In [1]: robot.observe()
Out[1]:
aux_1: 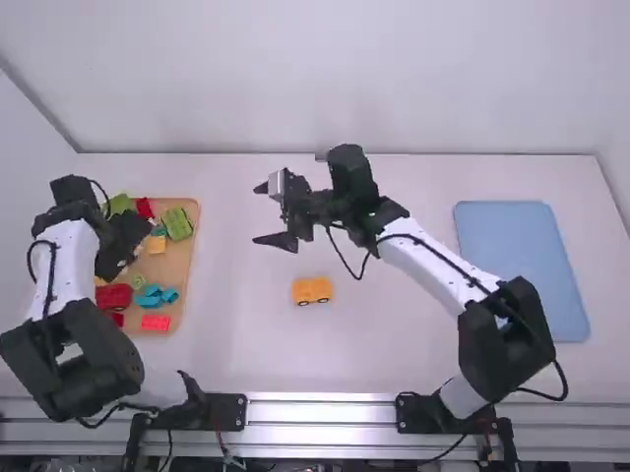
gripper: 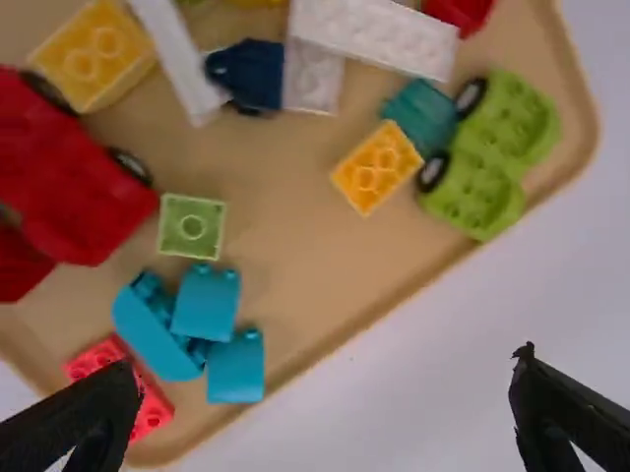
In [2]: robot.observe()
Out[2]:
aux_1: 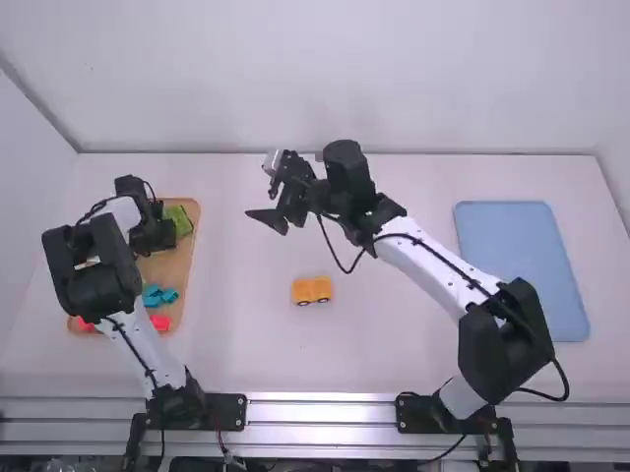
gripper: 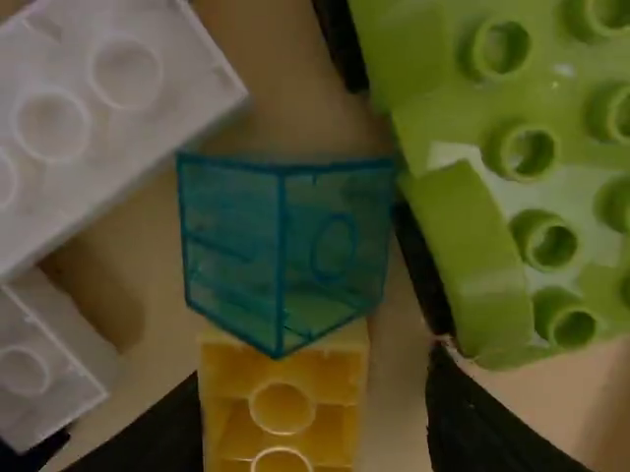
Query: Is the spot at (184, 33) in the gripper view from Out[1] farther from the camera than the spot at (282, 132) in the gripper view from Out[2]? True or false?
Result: True.
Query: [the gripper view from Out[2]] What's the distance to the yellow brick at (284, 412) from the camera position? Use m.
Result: 0.07 meters.
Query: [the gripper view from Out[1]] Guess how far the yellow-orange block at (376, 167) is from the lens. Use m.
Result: 0.22 meters.
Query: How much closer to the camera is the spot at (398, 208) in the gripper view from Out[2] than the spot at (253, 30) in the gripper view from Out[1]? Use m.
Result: 0.14 meters.
